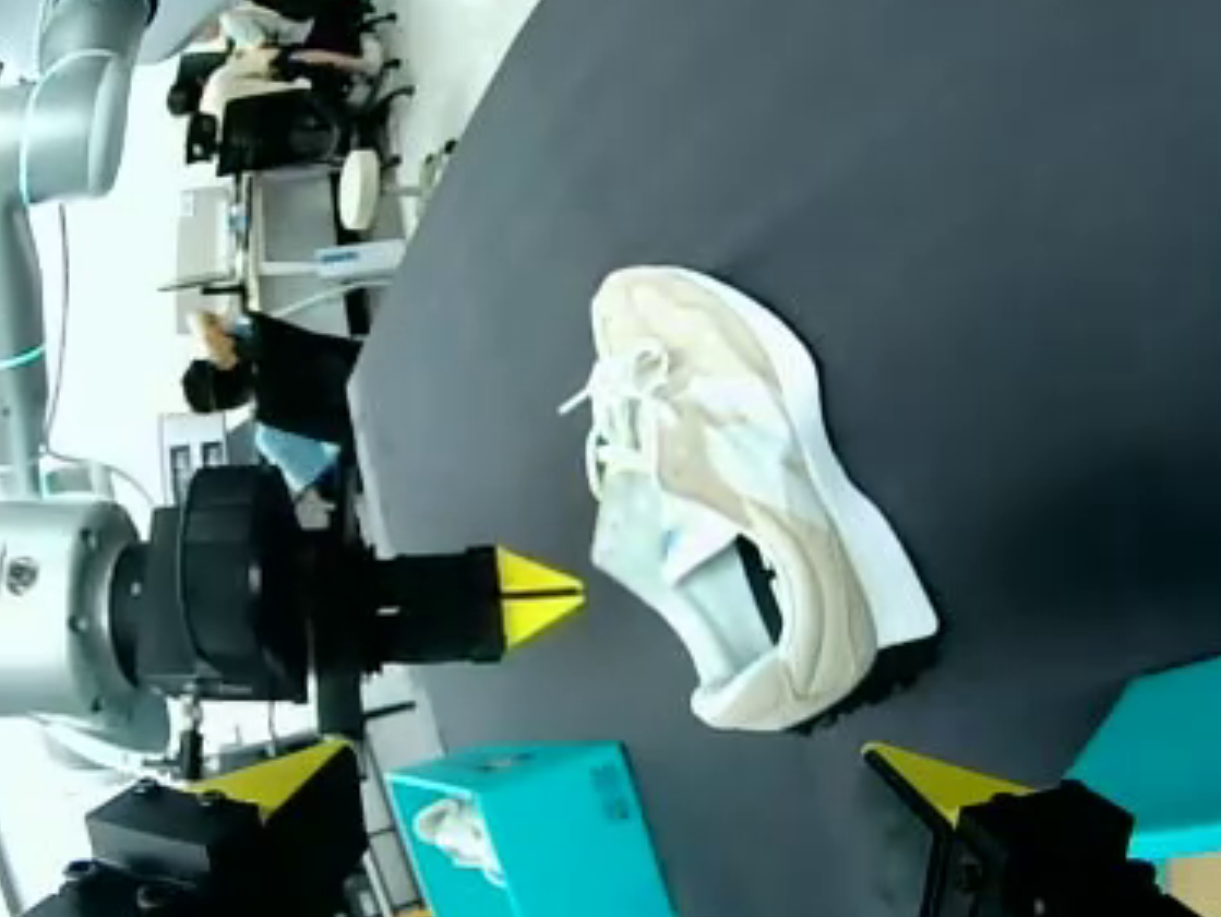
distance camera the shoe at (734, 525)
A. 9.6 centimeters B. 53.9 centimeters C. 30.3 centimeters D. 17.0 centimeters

C

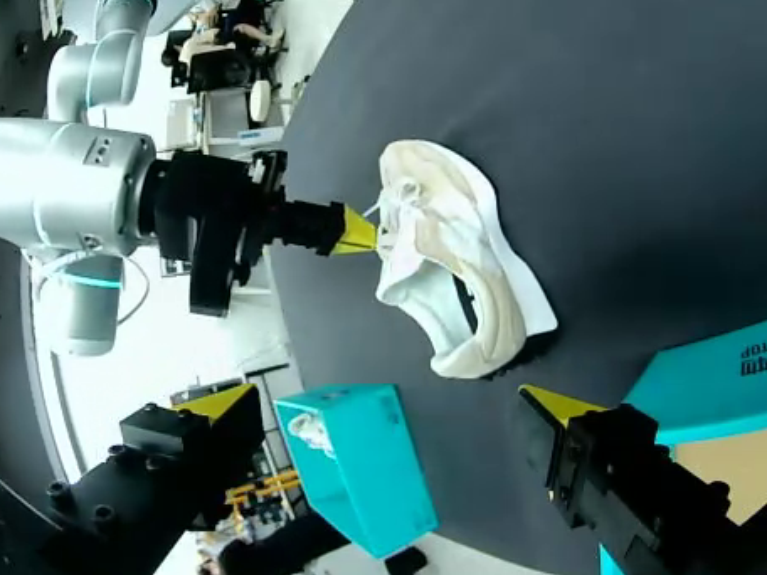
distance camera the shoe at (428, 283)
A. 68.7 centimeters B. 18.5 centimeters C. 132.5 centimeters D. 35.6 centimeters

D

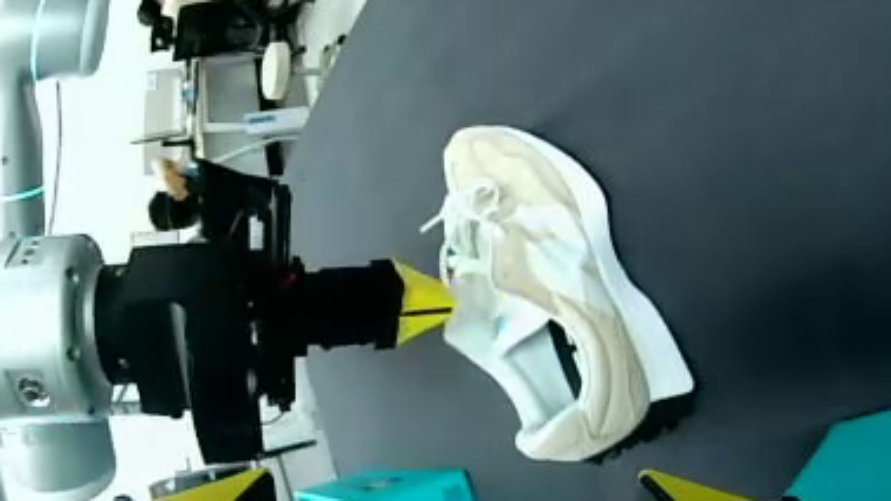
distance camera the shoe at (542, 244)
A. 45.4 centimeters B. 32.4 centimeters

B

